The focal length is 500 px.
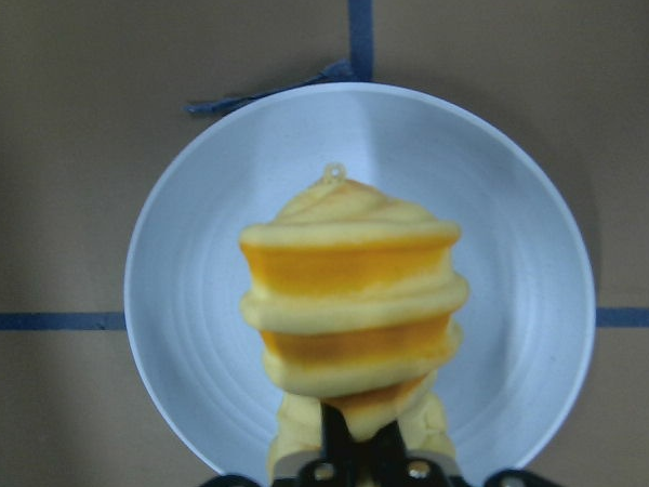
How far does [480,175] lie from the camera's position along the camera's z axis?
209 millimetres

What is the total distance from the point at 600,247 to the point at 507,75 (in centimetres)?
8.6

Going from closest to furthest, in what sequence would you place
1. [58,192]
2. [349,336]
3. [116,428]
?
[349,336] < [58,192] < [116,428]

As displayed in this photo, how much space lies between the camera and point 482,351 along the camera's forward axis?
0.239 meters

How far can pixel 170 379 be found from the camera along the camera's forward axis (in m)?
0.243

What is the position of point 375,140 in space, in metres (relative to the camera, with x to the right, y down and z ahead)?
(0.022, -0.044, 0.213)

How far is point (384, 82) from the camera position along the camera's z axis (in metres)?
0.216

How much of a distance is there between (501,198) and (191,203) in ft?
0.436

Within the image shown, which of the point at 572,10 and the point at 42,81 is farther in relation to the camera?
the point at 42,81

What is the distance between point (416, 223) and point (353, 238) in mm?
20

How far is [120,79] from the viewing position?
22.8cm

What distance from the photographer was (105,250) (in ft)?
0.826

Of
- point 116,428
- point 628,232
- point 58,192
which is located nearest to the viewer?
point 628,232

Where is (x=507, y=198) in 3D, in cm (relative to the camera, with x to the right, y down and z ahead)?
(7.6, -1.9, 20.9)

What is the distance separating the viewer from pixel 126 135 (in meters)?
0.235

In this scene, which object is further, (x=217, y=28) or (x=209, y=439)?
(x=209, y=439)

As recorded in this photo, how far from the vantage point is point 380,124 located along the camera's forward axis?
0.682ft

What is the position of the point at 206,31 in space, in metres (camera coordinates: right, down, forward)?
(-0.052, -0.092, 0.219)

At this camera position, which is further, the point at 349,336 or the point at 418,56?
the point at 418,56

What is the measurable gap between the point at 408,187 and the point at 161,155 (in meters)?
0.116

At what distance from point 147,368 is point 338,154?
0.434 feet

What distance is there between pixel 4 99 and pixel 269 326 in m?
0.193

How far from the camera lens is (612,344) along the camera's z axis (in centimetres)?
23.4
